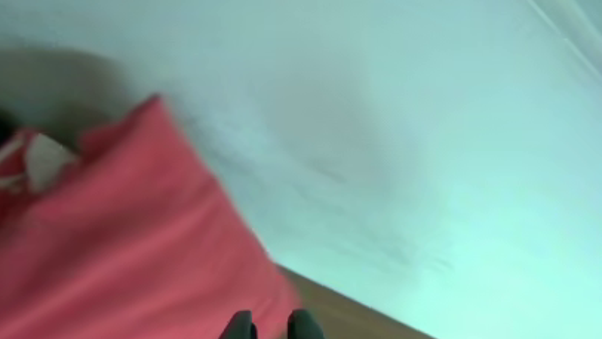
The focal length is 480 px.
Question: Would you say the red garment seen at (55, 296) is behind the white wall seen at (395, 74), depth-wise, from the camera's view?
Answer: No

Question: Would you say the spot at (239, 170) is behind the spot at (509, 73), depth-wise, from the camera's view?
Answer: Yes

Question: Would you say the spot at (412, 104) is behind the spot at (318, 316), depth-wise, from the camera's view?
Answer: No

